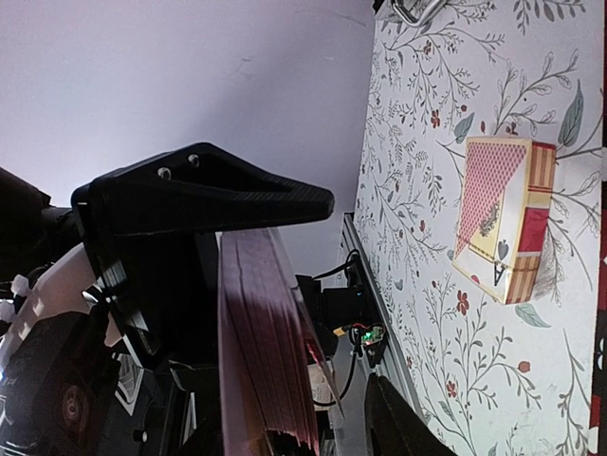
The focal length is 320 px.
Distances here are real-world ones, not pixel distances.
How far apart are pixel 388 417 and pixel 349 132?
55.3 cm

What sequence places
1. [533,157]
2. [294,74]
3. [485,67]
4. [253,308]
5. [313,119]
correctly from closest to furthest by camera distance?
[253,308] < [533,157] < [485,67] < [294,74] < [313,119]

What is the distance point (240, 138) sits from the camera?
56.6cm

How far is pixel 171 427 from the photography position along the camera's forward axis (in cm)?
377.5

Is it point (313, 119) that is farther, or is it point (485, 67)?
point (313, 119)

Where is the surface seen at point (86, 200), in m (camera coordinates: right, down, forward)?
(-0.086, -0.010, 0.107)

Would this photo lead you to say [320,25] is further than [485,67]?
Yes

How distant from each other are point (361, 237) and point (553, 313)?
1.325 ft

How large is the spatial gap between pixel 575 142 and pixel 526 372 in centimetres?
13.1

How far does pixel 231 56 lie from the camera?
48.7 cm

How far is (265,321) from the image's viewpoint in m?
0.070

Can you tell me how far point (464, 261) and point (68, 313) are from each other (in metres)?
0.217

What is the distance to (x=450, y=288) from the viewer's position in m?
0.250

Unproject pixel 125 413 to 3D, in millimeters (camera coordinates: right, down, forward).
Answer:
(-2406, 2510, 3379)

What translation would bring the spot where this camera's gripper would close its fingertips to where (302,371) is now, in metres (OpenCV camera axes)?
(-0.002, -0.019, -0.023)

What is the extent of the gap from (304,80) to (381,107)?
0.171 metres

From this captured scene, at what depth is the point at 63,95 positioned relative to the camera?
1.553ft

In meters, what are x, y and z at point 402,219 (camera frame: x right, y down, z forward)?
(0.111, -0.007, 0.357)

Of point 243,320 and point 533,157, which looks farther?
point 533,157

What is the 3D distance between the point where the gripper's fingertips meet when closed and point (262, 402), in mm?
25

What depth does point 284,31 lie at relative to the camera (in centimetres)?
47.3

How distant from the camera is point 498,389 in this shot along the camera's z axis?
17.0 cm

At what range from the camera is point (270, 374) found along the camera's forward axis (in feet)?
0.234

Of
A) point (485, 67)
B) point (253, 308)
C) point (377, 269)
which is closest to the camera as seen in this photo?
point (253, 308)

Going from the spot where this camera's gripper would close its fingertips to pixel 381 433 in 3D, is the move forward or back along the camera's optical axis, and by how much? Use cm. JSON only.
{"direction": "back", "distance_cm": 1.9}

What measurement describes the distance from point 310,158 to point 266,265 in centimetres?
53.0

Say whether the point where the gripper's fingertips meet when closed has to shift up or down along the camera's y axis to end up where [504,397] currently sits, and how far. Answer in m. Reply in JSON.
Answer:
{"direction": "down", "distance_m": 0.059}
